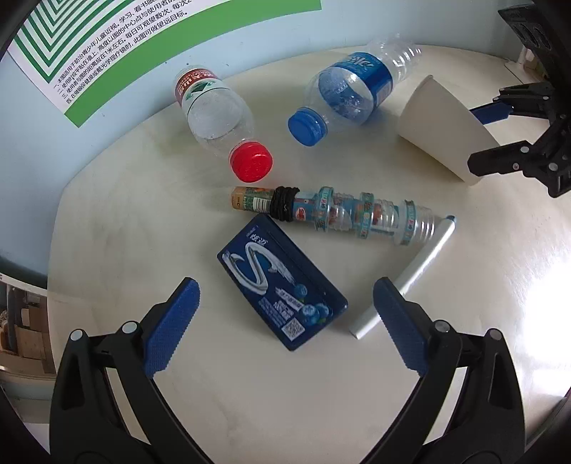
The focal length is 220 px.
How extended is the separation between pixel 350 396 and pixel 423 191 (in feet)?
0.617

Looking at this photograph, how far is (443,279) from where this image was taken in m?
0.144

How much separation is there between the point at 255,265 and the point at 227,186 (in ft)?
0.314

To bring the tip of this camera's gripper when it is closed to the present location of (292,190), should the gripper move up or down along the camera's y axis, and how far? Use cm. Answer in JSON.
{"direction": "up", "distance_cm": 6.0}

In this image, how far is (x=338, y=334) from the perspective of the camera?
0.148 meters

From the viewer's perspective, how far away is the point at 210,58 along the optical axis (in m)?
0.257

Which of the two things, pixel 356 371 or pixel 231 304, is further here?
pixel 231 304

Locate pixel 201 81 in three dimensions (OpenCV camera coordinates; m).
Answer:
(-0.098, -0.164, 0.201)

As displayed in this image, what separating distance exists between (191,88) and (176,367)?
11.59 inches

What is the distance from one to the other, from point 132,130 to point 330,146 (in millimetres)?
362

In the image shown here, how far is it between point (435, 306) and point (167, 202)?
0.284m

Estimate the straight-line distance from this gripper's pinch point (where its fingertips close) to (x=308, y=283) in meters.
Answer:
0.020

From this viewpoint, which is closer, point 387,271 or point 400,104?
point 387,271

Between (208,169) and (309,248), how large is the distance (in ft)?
0.461

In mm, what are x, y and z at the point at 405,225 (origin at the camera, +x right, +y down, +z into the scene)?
(82, 2, 136)

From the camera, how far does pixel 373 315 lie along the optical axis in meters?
0.139

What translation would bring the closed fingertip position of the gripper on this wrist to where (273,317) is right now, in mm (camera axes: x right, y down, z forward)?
(-9, 30, 9)

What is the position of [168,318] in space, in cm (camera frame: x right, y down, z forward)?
(-4.9, 3.9, 7.5)

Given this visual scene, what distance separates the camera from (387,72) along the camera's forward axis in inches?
6.41

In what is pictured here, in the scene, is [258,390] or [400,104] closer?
[258,390]

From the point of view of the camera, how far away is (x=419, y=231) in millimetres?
133

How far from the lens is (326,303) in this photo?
0.451ft

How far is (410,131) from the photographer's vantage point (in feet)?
0.556

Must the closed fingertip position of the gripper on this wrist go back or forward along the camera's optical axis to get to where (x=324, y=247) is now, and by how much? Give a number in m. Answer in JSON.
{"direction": "forward", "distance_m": 0.043}

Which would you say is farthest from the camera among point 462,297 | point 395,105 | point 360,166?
point 395,105

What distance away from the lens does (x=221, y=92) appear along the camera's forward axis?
19.0cm

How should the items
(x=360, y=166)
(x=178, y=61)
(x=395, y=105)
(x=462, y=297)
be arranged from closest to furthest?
(x=462, y=297) < (x=360, y=166) < (x=395, y=105) < (x=178, y=61)
